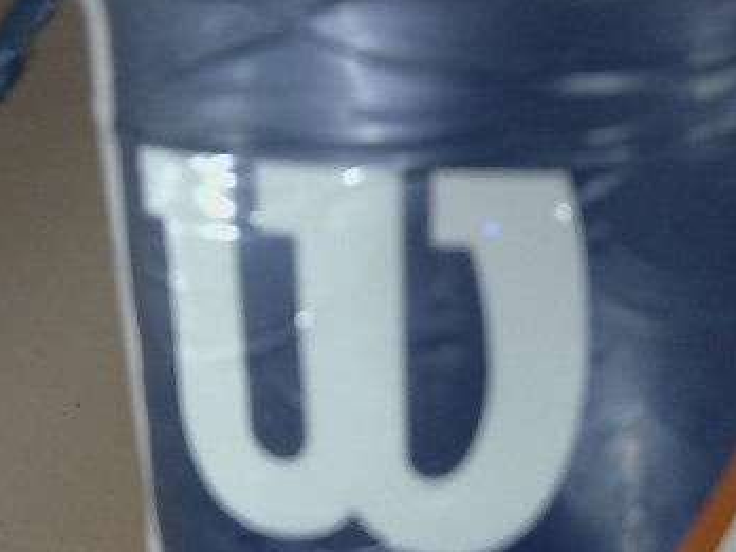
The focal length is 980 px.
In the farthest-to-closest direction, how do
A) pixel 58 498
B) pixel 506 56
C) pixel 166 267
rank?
pixel 58 498 > pixel 166 267 > pixel 506 56

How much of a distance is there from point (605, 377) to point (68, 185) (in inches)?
6.52

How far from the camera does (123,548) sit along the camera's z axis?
28.0cm

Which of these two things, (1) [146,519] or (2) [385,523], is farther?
(1) [146,519]

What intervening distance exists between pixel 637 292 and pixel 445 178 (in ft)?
0.13

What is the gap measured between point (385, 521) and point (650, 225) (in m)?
0.07

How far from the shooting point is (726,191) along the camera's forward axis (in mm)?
182

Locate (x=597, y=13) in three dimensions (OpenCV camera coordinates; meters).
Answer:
(0.038, -0.044, 0.164)

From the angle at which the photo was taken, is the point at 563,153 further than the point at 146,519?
No

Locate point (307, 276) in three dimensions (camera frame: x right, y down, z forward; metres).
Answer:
(-0.010, 0.000, 0.164)

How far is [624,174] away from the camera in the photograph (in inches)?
6.59

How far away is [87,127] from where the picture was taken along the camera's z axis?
0.27m

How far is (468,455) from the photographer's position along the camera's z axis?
16.1 centimetres

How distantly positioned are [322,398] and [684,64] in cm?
8.7

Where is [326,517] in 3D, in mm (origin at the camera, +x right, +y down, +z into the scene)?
(-7, 40, 161)

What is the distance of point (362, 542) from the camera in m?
0.16

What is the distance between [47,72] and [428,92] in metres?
0.15

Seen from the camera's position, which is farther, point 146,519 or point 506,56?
point 146,519

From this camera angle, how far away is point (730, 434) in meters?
0.19

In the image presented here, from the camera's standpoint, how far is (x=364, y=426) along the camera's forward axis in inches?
6.39

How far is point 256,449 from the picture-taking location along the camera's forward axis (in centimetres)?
16.8

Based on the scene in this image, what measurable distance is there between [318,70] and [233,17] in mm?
19

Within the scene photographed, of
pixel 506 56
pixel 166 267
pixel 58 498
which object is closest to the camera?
pixel 506 56
